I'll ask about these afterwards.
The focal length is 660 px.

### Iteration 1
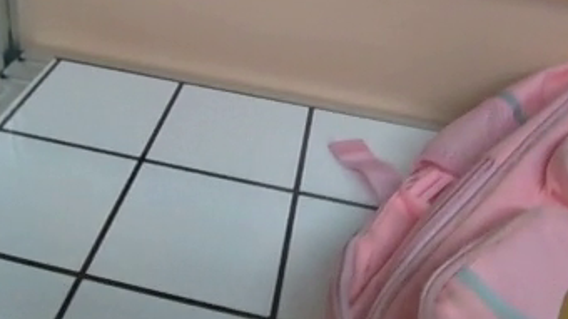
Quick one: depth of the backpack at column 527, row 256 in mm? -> 300

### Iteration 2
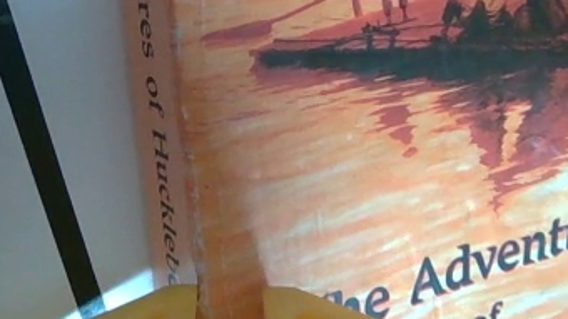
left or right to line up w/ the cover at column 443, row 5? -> right
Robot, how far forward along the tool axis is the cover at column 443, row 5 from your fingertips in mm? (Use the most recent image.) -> 21
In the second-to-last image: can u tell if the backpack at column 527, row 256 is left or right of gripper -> right
